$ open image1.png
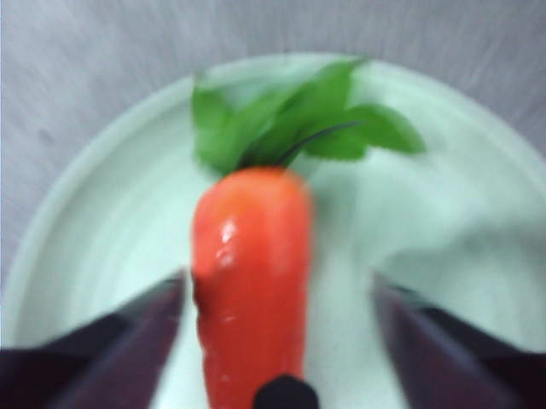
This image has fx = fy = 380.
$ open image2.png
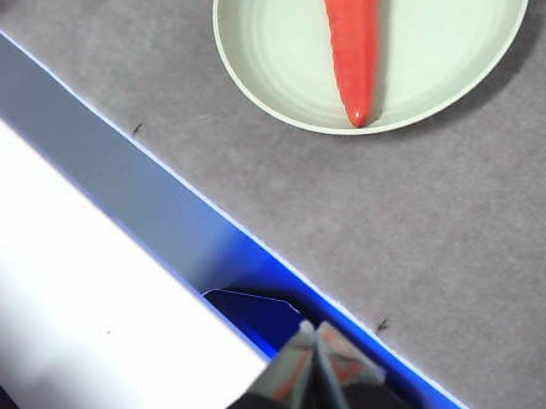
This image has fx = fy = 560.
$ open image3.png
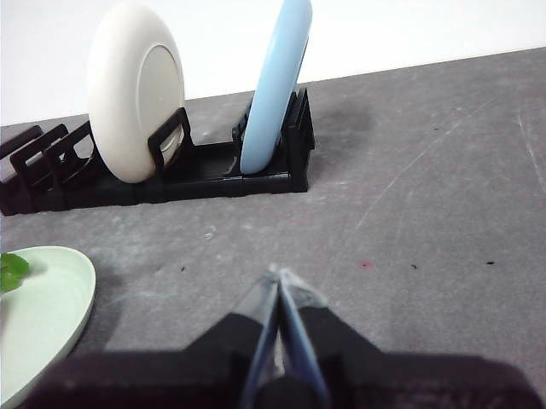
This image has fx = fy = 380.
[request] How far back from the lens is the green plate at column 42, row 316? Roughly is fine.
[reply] ~13 in
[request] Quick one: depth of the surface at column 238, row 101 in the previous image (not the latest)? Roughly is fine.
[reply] ~15 in
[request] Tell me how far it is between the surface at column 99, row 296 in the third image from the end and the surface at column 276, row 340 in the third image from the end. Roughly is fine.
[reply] ~4 in
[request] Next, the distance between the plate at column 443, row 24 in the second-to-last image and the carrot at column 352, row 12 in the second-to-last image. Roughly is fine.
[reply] ~2 in
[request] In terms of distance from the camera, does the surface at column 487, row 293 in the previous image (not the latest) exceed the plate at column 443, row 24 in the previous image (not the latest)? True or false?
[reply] false
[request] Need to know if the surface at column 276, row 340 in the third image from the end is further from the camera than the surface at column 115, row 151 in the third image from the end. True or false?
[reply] false
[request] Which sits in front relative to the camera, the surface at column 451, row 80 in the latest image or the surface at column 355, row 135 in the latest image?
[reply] the surface at column 355, row 135 in the latest image
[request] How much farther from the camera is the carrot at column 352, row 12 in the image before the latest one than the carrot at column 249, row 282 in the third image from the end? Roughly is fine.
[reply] 10 in
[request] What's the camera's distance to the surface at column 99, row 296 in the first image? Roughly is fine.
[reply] ~6 in
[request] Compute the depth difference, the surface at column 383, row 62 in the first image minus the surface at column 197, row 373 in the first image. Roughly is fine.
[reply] ~1 in
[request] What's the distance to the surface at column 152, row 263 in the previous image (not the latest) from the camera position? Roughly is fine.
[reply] ~15 in
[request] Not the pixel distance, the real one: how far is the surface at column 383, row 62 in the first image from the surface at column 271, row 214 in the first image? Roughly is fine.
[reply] ~4 in
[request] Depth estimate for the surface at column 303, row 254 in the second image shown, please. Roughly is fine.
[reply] ~13 in
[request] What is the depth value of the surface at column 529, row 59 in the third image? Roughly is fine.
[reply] ~24 in
